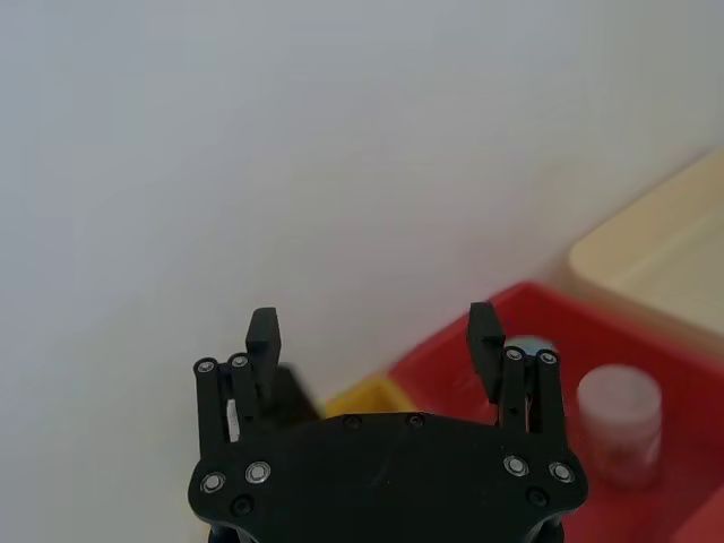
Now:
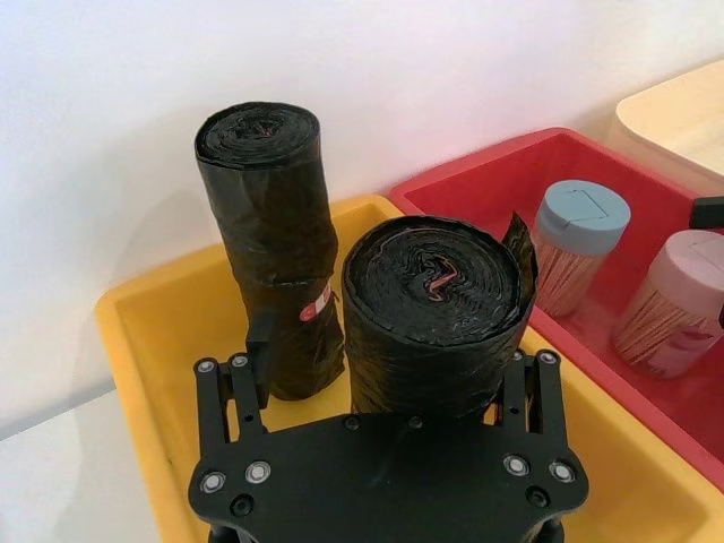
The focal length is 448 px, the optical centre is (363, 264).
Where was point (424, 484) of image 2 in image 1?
on the gripper
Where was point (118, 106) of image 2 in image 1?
hidden
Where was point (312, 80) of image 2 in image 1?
[313, 325]
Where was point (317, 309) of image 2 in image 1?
hidden
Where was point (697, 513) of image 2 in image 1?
out of view
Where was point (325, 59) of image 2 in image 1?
[317, 311]
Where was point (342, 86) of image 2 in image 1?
[334, 320]
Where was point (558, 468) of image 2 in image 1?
on the gripper
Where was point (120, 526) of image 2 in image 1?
out of view
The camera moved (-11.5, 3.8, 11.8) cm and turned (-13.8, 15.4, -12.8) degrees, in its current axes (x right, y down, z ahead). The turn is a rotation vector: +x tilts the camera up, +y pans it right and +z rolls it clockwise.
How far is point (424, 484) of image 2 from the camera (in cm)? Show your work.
Match in image 1: it moves with the camera, so can't triangulate
Depth ~ 10.0 cm
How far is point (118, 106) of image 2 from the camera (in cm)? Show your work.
Match in image 1: hidden, so can't triangulate
Depth ~ 18.7 cm
